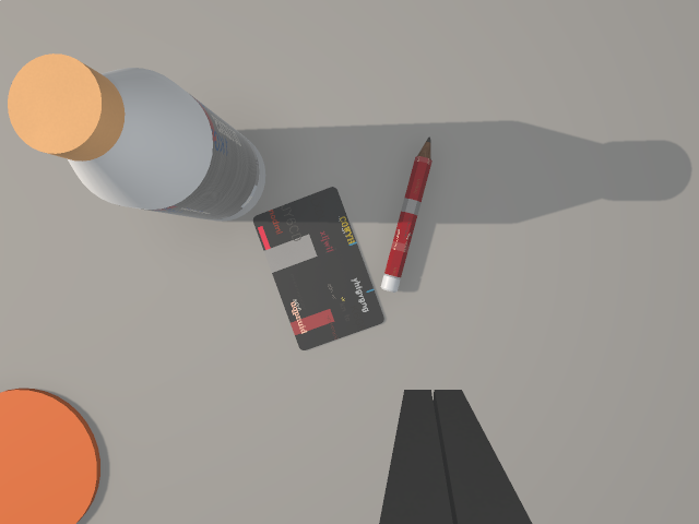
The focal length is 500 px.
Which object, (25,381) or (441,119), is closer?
(441,119)

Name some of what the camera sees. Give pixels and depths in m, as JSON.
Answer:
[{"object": "bottle", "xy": [137, 139], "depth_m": 0.170}, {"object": "coaster", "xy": [45, 460], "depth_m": 0.308}, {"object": "pencil", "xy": [407, 218], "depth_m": 0.281}, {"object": "card", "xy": [318, 269], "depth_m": 0.294}]

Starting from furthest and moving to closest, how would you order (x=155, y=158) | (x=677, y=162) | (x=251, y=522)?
(x=251, y=522)
(x=677, y=162)
(x=155, y=158)

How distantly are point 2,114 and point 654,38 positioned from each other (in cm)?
38.9

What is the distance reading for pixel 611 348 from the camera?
0.927ft

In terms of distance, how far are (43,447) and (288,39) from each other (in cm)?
29.1

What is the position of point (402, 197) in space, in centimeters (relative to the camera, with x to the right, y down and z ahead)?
(3.1, -3.8, 29.0)

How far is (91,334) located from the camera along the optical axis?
30.7 centimetres

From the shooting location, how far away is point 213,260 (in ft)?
0.984

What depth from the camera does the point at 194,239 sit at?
0.986 feet

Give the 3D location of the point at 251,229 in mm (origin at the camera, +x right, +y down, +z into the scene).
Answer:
(-59, -19, 298)

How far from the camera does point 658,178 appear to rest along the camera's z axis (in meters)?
0.278

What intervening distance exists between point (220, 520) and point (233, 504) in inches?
0.51

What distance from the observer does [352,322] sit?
0.293 meters

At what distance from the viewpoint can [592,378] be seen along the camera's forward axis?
0.932ft

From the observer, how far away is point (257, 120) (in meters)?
0.295

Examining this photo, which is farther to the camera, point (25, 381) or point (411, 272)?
point (25, 381)

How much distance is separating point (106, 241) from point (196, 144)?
149mm
